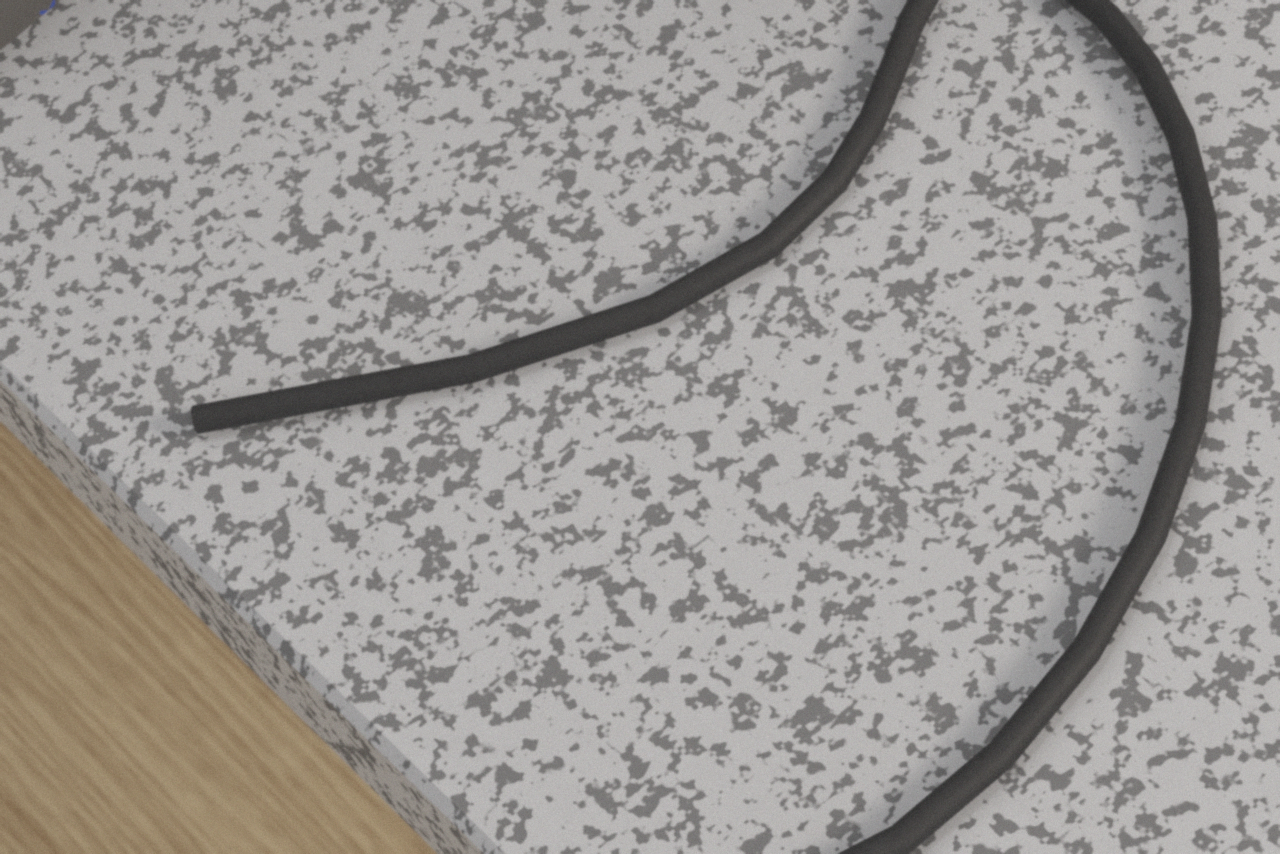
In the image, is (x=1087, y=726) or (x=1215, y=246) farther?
(x=1215, y=246)

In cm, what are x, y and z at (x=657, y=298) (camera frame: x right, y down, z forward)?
(0.3, -2.2, 70.3)

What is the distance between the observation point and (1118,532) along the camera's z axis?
25.95 inches

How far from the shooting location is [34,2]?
0.782 metres

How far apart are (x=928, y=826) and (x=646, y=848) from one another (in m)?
0.045

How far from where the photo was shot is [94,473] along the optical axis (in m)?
0.716

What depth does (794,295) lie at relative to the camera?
704 mm

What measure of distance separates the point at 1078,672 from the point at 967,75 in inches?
5.27

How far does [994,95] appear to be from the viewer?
72.2 cm

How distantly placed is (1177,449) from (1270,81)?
8.5 centimetres

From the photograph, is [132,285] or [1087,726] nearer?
[1087,726]

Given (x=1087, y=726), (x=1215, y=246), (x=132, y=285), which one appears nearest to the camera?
(x=1087, y=726)

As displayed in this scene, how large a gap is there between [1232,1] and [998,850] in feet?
0.583

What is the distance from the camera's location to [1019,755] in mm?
634

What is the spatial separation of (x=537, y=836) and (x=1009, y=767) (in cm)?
7.6

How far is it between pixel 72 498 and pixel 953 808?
45.30 inches

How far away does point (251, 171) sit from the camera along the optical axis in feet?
2.457

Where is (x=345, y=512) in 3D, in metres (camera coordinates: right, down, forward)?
(-0.050, 0.015, 0.695)

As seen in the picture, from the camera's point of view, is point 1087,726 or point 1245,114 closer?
point 1087,726

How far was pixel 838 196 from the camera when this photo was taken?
0.713m

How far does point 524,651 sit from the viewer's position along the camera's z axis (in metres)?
0.669

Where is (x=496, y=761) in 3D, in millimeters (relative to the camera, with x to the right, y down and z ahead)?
(-23, 54, 657)

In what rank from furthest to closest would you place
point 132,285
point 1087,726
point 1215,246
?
point 132,285, point 1215,246, point 1087,726
